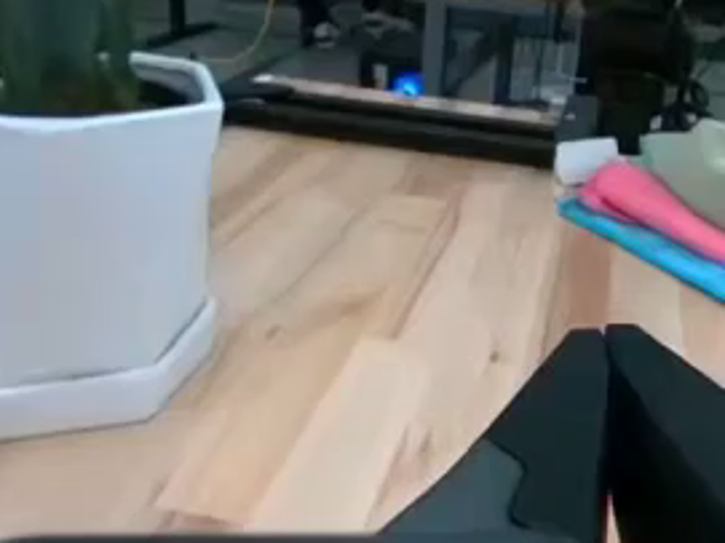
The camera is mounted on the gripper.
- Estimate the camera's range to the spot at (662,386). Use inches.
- 3.2 in
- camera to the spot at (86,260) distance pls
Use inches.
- 14.1 in
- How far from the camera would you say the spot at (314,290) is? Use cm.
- 52.1 cm
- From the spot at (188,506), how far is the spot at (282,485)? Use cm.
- 3.6 cm
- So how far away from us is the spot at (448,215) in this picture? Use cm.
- 63.3 cm
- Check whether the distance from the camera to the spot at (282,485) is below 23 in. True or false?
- True
